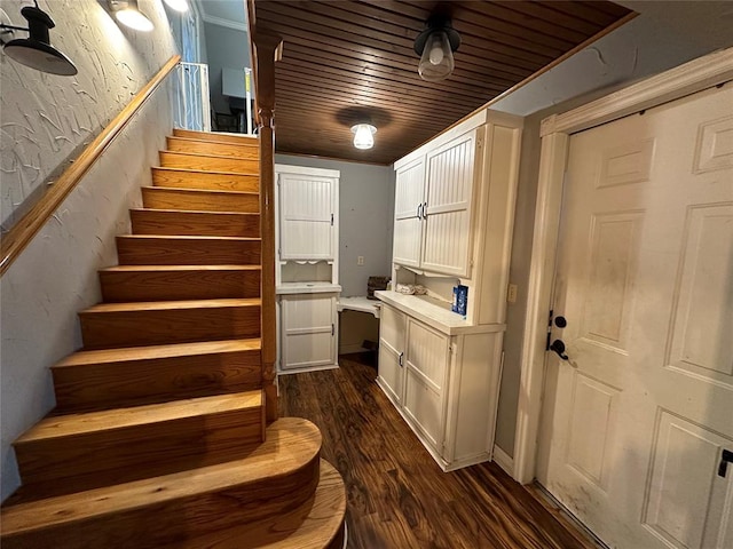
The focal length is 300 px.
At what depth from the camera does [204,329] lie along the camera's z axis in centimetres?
165

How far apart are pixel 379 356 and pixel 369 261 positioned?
1306 millimetres

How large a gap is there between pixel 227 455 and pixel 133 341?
781 mm

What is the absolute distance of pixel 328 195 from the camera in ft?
10.0

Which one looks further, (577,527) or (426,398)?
(426,398)

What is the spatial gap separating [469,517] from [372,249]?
9.02ft

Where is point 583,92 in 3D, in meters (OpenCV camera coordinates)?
(1.11, -0.93, 1.51)

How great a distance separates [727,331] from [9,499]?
102 inches

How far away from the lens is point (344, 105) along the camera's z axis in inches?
86.9

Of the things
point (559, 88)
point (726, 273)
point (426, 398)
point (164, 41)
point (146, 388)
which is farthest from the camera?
point (164, 41)

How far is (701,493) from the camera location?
1096mm

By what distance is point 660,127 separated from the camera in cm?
120

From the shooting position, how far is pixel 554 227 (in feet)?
5.15

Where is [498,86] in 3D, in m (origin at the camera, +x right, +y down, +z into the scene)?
(0.86, -1.22, 1.91)

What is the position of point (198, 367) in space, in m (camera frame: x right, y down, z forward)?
(-0.83, 0.46, 1.46)

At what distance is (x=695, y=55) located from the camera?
112 cm

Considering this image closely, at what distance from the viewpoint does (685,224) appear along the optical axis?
1.12 meters

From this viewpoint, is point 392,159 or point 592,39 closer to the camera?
point 592,39

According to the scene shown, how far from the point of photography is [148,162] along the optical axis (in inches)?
90.8

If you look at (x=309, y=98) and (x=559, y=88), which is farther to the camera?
(x=309, y=98)

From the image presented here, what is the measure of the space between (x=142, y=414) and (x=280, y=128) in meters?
2.38

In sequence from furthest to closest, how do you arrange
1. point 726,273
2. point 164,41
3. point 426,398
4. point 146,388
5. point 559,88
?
point 164,41, point 426,398, point 559,88, point 146,388, point 726,273

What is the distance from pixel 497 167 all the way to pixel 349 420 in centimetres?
208
